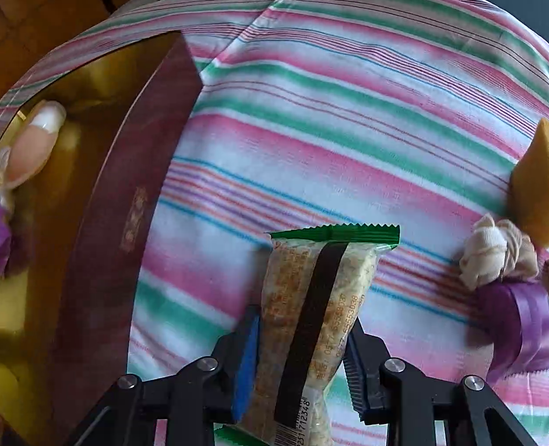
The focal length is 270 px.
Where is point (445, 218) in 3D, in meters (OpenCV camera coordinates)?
(0.100, -0.004, 0.137)

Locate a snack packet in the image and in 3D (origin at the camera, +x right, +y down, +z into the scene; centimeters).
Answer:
(315,322), at (1.4, 3.5, 9.2)

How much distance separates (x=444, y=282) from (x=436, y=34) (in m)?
0.25

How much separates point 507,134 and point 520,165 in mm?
49

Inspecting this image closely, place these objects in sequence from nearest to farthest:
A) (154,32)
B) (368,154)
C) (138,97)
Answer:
(138,97) < (368,154) < (154,32)

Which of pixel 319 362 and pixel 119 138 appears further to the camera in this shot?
pixel 119 138

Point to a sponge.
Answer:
(548, 194)

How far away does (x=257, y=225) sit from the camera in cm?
14.4

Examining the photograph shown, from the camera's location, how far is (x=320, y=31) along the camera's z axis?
214 millimetres

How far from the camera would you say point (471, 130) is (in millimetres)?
158

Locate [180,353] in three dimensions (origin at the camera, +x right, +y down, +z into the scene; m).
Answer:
(-0.049, 0.065, 0.120)

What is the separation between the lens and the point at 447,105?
16.8 centimetres

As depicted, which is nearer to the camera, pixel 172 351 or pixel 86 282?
pixel 86 282

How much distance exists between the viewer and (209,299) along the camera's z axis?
13.0 centimetres

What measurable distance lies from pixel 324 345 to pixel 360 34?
26.8 cm

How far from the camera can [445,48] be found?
188mm

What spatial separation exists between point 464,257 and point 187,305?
14.8 cm

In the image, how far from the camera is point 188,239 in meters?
0.14

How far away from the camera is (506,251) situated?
10.1cm
